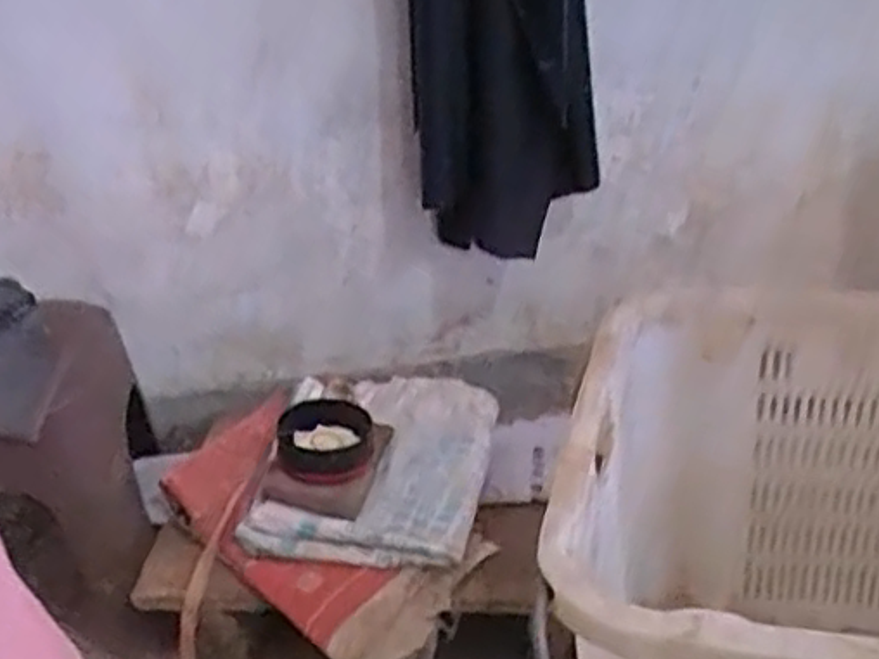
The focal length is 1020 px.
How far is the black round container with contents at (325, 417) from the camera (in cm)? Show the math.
Edges: (276, 441), (374, 441)
Physical size ≈ 10.1 cm
Size in the image = 374 − 276 = 98 px
Distance = focal length × physical size ÷ size in the image = 1020 × 10.1 ÷ 98 = 105.1 cm
